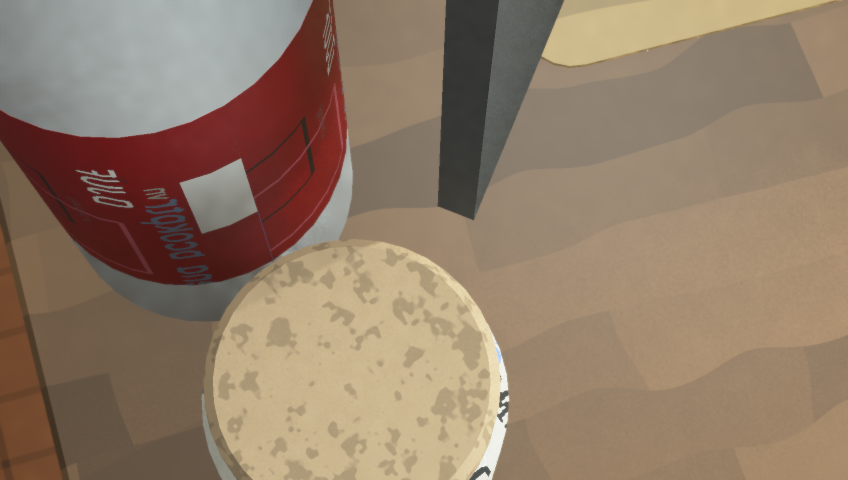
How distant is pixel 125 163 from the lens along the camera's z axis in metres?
0.327

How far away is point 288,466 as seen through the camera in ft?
1.075

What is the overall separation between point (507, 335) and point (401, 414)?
130 millimetres

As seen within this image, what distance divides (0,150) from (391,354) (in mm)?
179

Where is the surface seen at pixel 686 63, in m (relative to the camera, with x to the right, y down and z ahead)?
(0.071, -0.048, 0.477)

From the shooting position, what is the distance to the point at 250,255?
40.7cm

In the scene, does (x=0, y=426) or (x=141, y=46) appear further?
(x=0, y=426)

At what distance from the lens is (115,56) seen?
0.911ft

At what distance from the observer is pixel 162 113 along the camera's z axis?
1.003 ft

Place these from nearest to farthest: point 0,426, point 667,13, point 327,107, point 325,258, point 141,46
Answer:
point 141,46 < point 325,258 < point 327,107 < point 667,13 < point 0,426

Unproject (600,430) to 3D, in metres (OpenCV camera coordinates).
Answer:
(0.045, 0.049, 0.451)

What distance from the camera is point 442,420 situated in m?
0.330

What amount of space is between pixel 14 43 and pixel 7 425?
3.078 feet

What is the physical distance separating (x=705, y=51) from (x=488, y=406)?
0.180 meters

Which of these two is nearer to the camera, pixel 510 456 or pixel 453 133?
pixel 453 133

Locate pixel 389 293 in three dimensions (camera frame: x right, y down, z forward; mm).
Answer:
(-7, 10, 336)

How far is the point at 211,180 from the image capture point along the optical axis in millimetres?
347

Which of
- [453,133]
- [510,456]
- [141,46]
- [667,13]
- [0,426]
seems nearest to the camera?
[141,46]

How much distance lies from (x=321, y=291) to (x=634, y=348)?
0.466 ft

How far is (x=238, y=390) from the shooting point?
33.1cm

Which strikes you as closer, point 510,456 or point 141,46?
point 141,46

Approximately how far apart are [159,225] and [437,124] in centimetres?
12.2

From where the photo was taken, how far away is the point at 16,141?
0.334 m
